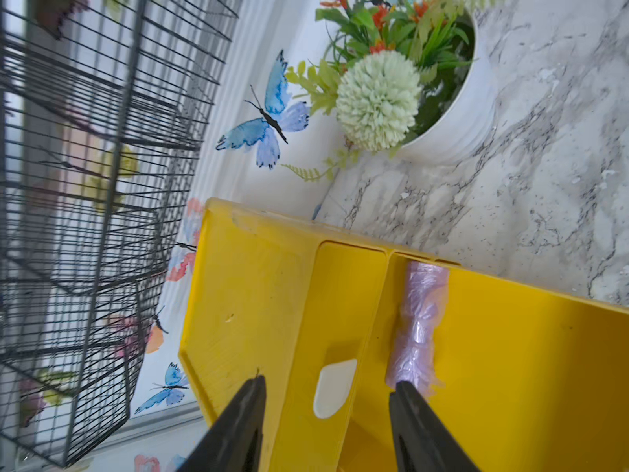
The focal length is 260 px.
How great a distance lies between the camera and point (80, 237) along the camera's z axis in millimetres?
319

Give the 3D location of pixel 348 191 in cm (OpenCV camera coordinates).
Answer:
(5.8, -6.9, 44.7)

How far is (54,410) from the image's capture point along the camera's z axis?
1.417ft

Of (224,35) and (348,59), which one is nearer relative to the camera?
(348,59)

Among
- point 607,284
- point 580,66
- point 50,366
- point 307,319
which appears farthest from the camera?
point 50,366

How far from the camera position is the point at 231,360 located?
214 millimetres

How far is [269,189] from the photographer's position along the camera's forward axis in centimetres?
43.4

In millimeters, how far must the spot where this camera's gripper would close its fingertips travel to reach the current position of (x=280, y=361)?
77

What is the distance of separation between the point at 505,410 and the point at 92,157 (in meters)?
0.44

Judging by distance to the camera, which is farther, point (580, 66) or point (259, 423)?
point (580, 66)

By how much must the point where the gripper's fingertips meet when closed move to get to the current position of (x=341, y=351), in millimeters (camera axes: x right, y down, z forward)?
(15, 22, 86)

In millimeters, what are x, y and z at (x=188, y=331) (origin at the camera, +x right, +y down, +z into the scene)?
(-140, 101, 301)

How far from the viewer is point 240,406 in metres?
0.08

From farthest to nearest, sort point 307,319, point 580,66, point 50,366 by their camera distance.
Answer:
point 50,366 → point 580,66 → point 307,319

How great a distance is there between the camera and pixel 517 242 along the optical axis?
26.1 centimetres

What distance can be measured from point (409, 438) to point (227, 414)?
49 mm

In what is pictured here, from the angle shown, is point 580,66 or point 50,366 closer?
point 580,66

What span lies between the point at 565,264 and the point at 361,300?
20.2 cm

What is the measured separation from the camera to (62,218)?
30.0 centimetres

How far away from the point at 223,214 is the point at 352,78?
161mm

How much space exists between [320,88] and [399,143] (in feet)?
0.29

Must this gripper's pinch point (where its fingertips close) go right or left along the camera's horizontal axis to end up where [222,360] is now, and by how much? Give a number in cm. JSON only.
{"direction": "left", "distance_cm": 8.1}

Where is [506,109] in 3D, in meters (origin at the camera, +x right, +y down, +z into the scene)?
(0.211, -0.130, 0.283)

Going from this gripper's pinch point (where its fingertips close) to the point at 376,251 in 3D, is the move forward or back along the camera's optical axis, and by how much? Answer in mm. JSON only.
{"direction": "forward", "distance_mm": 89}

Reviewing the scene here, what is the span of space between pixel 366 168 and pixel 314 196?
10.9 cm

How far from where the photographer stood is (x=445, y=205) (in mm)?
320

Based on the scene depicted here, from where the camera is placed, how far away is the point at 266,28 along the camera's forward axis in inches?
12.30
